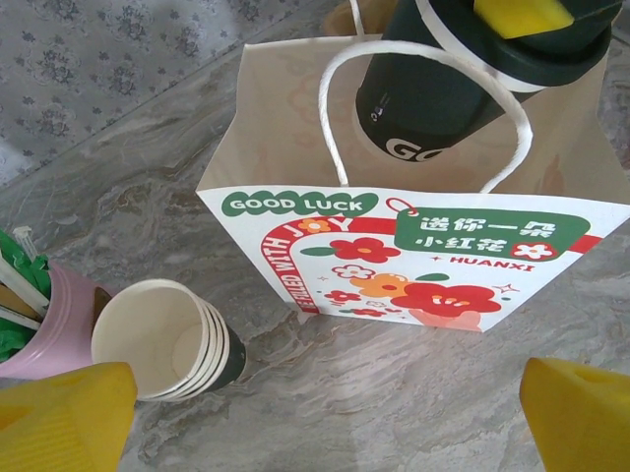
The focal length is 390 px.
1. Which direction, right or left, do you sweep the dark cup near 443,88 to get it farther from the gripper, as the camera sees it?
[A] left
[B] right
B
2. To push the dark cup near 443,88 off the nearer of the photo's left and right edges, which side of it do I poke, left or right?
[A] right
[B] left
B
